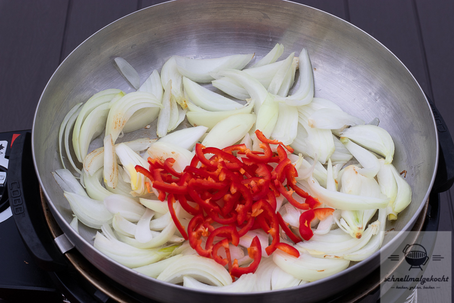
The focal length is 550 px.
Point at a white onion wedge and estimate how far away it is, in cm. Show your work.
Pixel: (345, 198)
Endpoints: (310, 190), (385, 207)
Size in the image = √((385 − 310)² + (207 − 190)²) = 77 px
Actual size ≈ 5.9 cm
Depth = focal length × actual size ÷ size in the image = 550 × 5.9 ÷ 77 = 42.1 cm
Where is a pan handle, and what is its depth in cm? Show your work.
Pixel: (30, 207)
Endpoints: (16, 138), (47, 270)
Size in the image = √((47 − 16)² + (270 − 138)²) = 136 px
Actual size ≈ 10.1 cm
Depth = focal length × actual size ÷ size in the image = 550 × 10.1 ÷ 136 = 40.8 cm
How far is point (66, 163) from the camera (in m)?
0.470
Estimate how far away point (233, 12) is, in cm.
55.0
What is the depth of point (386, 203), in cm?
42.5
